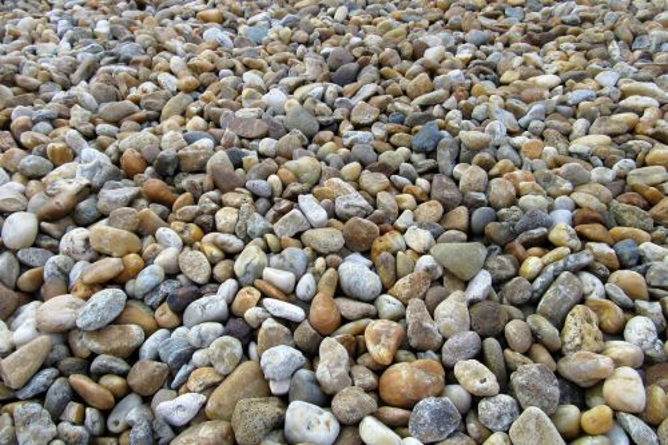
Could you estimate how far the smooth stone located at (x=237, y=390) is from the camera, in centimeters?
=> 53.5 cm.
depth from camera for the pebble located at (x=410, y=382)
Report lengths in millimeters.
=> 526 mm.
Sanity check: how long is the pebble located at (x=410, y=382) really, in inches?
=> 1.7 in.
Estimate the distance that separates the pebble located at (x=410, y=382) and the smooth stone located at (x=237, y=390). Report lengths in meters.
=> 0.112 m.
